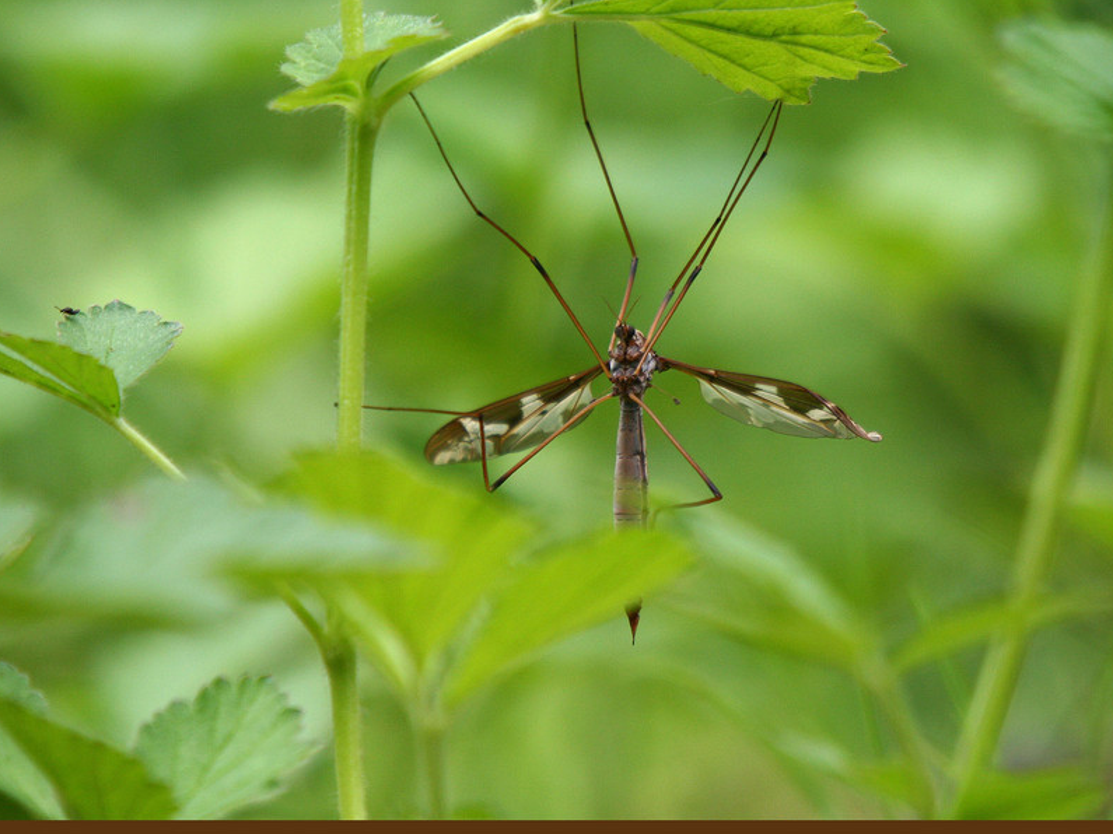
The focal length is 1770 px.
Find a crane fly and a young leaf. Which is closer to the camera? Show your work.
Crane fly: at (630, 371), depth ≈ 20.4 cm
Young leaf: at (755, 25), depth ≈ 15.6 cm
Comparison: 15.6 < 20.4
Answer: young leaf
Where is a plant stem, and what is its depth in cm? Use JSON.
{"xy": [1075, 378], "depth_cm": 21.5}
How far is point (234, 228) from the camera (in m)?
0.311
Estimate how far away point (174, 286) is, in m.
0.302
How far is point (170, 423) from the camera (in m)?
0.297
